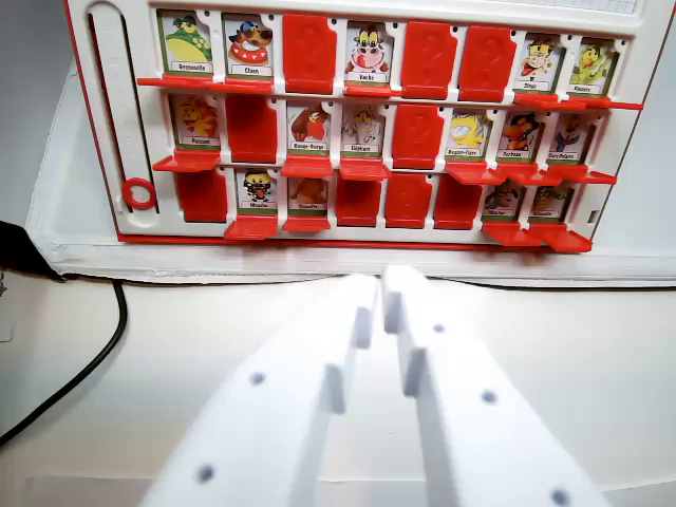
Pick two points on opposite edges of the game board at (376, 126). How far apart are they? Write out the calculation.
True size ~ 31.1 cm
Edges: (93, 126), (633, 126)
Size in the image = 633 - 93 = 540 px
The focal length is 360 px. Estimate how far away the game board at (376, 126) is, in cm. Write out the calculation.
Depth = focal length * true size / size in the image = 360 * 31.1 / 540 = 20.7 cm
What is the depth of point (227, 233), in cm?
21.7
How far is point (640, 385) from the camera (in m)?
0.25
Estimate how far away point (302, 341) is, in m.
0.07
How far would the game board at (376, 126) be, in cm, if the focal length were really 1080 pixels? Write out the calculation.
Depth = focal length * true size / size in the image = 1080 * 31.1 / 540 = 62.2 cm
